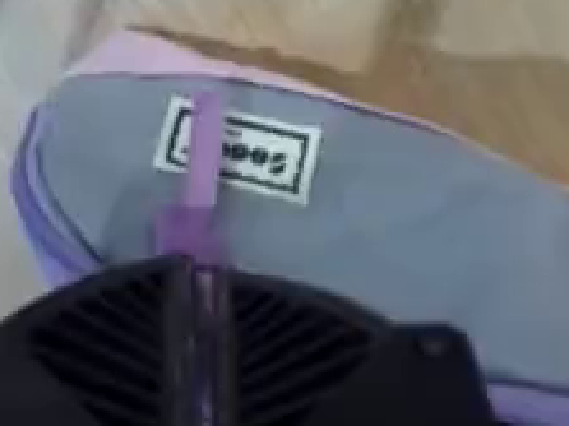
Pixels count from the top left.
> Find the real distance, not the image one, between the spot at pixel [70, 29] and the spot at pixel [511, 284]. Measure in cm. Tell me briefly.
15.1 centimeters
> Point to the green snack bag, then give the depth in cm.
No green snack bag in view, so I can't say.
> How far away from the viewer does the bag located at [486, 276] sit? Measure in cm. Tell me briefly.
It's roughly 22.2 centimeters from the lens.
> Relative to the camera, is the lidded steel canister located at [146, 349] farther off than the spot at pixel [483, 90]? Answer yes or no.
I can't tell, because I don't see any lidded steel canister.
